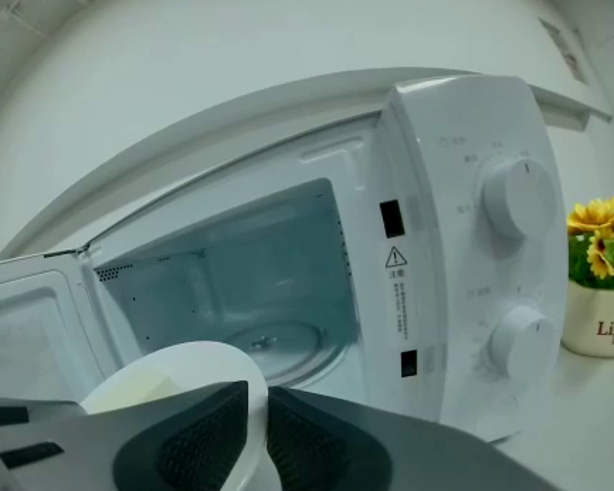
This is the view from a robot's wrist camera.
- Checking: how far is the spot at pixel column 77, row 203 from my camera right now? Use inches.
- 29.2 in, roughly.
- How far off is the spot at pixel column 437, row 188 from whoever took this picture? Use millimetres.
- The depth is 107 mm.
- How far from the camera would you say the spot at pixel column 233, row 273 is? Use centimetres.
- Depth: 43.8 cm.
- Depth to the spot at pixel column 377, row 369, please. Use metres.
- The depth is 0.146 m.
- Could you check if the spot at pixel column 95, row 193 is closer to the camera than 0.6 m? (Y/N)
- N
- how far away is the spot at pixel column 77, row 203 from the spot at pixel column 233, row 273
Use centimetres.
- The distance is about 112.1 cm.
